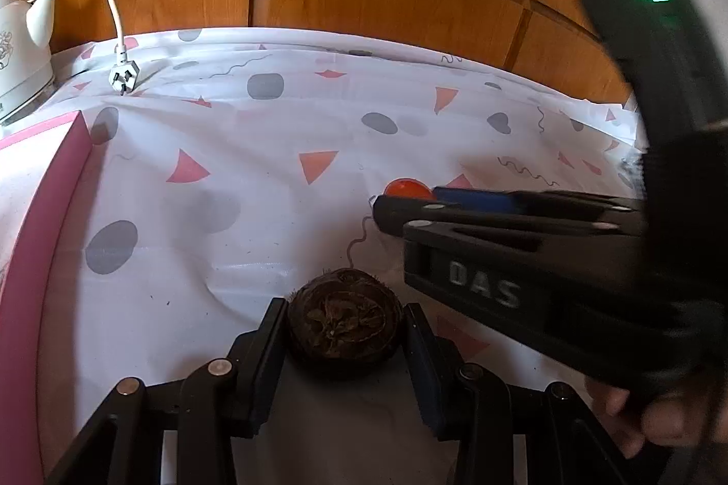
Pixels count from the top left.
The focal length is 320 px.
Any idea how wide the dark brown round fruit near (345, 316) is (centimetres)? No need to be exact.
Approx. 4 centimetres.
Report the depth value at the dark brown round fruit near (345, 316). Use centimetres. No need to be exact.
Approx. 10 centimetres.
